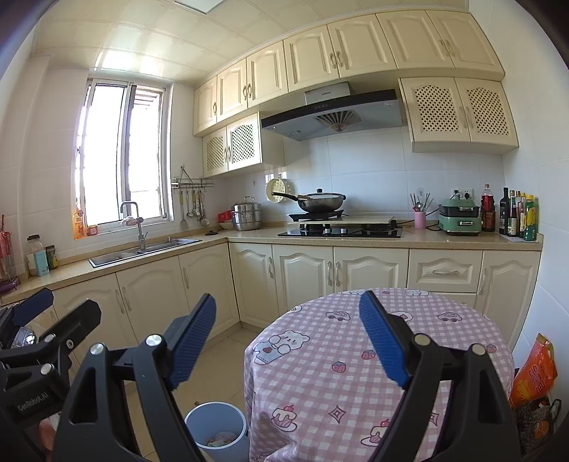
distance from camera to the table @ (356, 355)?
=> about 0.37m
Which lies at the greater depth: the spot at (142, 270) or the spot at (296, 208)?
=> the spot at (296, 208)
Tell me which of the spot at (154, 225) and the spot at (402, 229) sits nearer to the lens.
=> the spot at (402, 229)
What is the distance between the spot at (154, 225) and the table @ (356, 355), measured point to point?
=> about 1.82m
